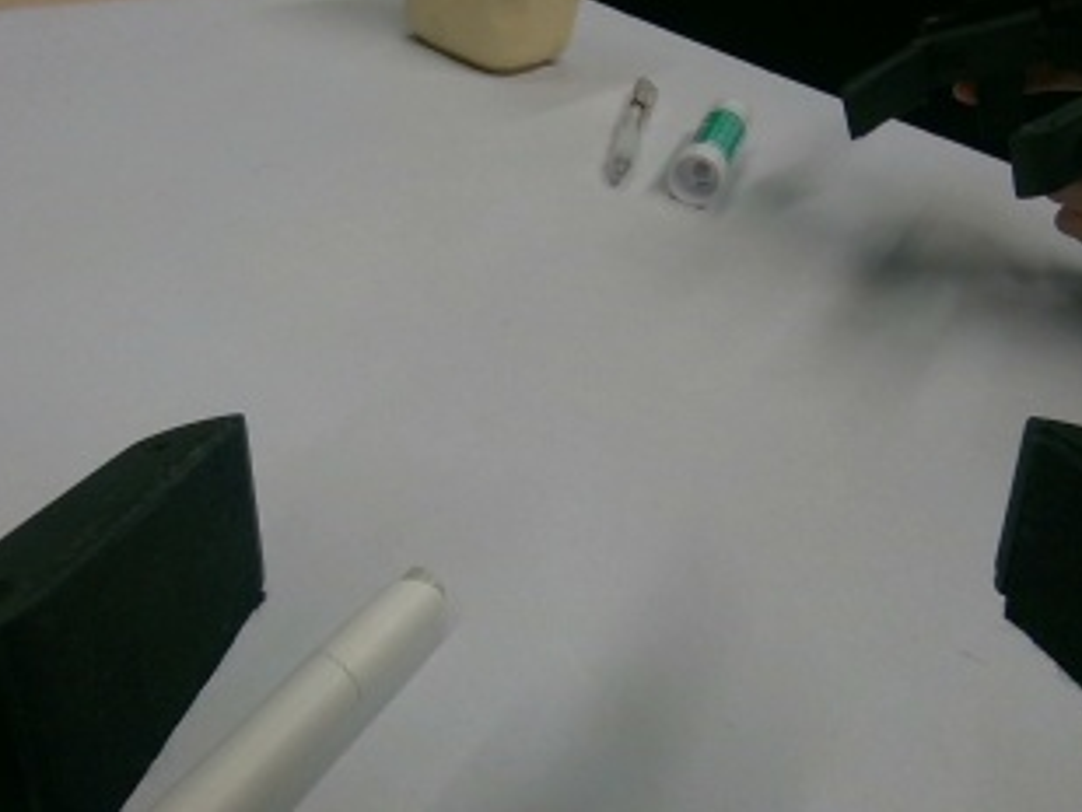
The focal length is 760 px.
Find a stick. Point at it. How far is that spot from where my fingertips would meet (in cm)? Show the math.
Where the fingertips would meet: at (629, 436), depth ≈ 11.2 cm
Stick: at (309, 708), depth ≈ 14.2 cm
Forward = object depth − fingertip depth = 14.2 − 11.2 = 3.0 cm
Right of the fingertips ≈ -5.7 cm
Down from the fingertips ≈ 5.3 cm
Straight-line distance = √(forward² + right² + down²) = √(3.0² + (-5.7)² + 5.3²) = 8.3 cm
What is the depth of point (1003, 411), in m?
0.281
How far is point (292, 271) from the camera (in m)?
0.250
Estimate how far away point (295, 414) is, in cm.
20.3
